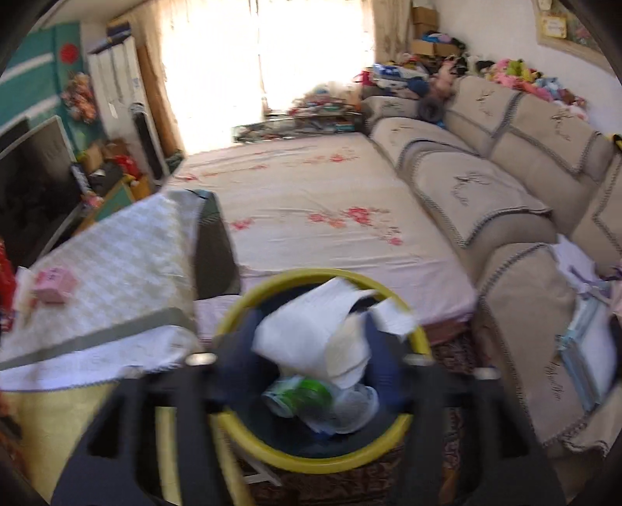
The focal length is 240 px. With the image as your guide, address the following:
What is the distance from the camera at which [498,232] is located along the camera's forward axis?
64.0 cm

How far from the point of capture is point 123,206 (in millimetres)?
1601

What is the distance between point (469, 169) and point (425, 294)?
24.93 inches

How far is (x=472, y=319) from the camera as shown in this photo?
0.766 meters

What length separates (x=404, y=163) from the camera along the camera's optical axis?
49.83 inches

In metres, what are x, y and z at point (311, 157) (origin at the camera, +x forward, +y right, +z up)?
(1.703, 0.018, 0.727)

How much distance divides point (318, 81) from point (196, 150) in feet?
5.192

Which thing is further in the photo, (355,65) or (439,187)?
(355,65)

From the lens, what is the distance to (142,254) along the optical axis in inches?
10.48

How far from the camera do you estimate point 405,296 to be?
792 millimetres

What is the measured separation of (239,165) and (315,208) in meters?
0.912

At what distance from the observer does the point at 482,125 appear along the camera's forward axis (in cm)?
110.6

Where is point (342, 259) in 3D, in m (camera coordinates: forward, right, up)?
(0.937, 0.132, -0.021)

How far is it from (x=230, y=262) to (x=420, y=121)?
1.692m

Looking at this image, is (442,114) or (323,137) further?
(323,137)

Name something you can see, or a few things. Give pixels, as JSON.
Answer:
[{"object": "green-labelled container", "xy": [299, 391]}, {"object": "crumpled white paper towel", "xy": [319, 335]}]

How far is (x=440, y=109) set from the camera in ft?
4.773

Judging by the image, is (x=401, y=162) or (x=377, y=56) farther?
(x=377, y=56)
